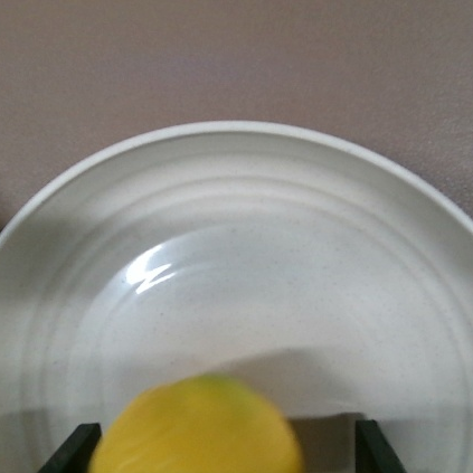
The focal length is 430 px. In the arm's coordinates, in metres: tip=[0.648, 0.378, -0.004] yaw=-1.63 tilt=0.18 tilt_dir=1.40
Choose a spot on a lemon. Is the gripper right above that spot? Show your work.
Lemon: at (195, 460)
Going straight down, the gripper lands at: (230, 427)
Gap right in the picture ≈ 0.002 m
Gap up in the picture ≈ 0.014 m, after correcting for the viewing angle (in raw pixels, the point is below the landing spot)
Picture right, in the arm's axes = (cos(yaw), sin(yaw)) = (cos(-1.63), sin(-1.63)) = (-0.059, -0.998)
Picture up, in the arm's axes = (-sin(yaw), cos(yaw)) = (0.998, -0.059)
Move = gap right × picture right + gap up × picture up = 0.002 × (-0.059, -0.998) + 0.014 × (0.998, -0.059) = (0.014, -0.003) m
Goal = tip + move = (0.648, 0.378) + (0.014, -0.003) = (0.662, 0.375) m
Distance to move = √(0.014² + (-0.003)²) = 0.014 m
Lined up (within 0.02 m)? 0.014 < 0.02, so yes
